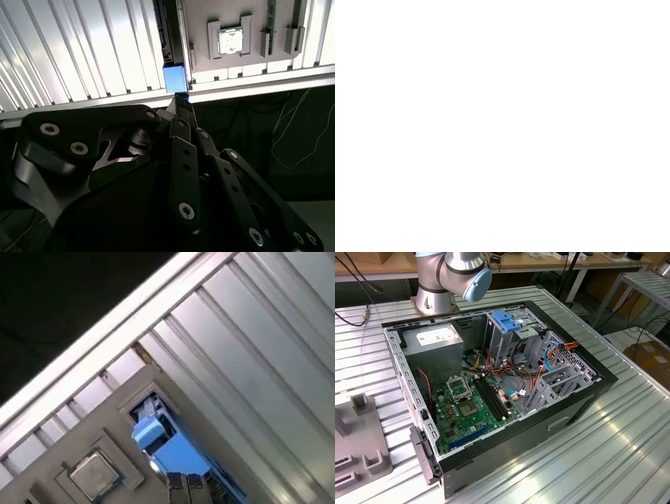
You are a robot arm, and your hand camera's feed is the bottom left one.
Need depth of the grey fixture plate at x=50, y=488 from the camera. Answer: 36.4 centimeters
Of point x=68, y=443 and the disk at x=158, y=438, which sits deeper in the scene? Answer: point x=68, y=443
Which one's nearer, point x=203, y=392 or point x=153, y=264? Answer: point x=203, y=392
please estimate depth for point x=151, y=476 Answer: 37.1 centimeters
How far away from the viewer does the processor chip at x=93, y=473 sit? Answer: 35.8 centimeters
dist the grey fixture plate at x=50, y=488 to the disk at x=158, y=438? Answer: 18.5 centimeters
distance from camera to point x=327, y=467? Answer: 39.3 centimeters
